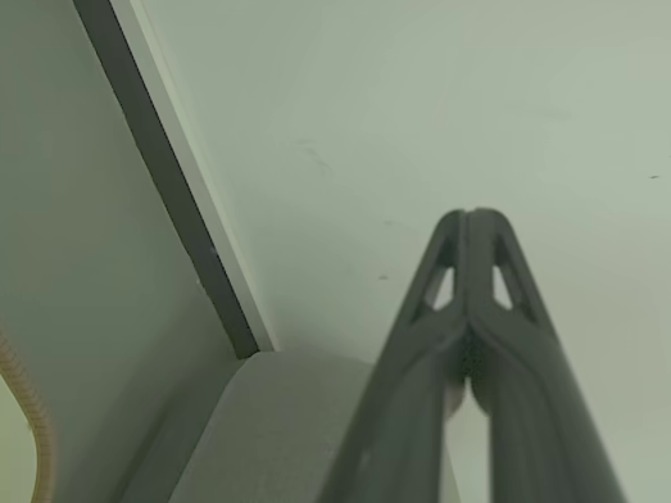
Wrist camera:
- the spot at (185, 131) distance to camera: 74.8 cm
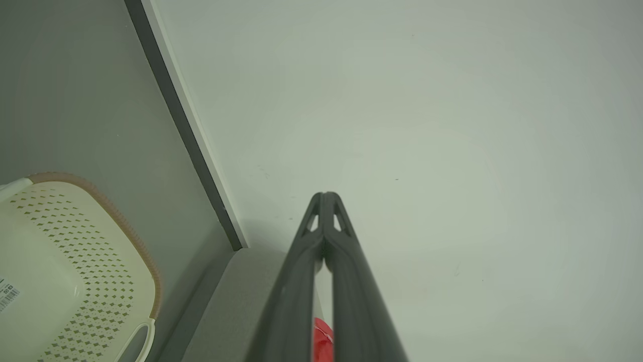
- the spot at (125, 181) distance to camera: 52.0 cm
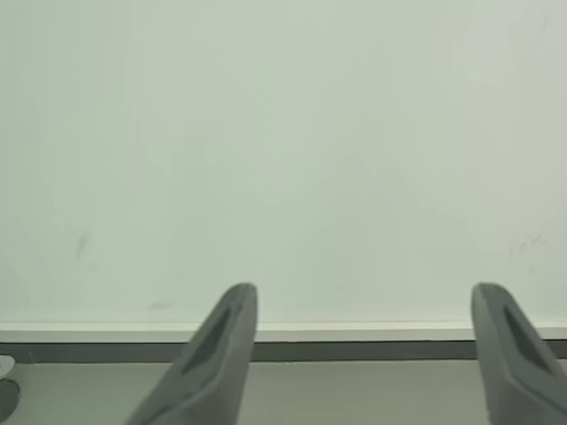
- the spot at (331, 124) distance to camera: 63.4 cm
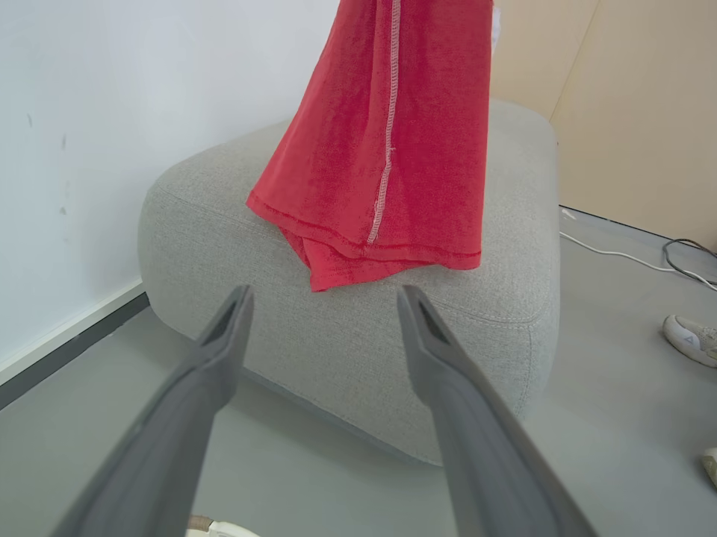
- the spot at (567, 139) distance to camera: 138.6 cm
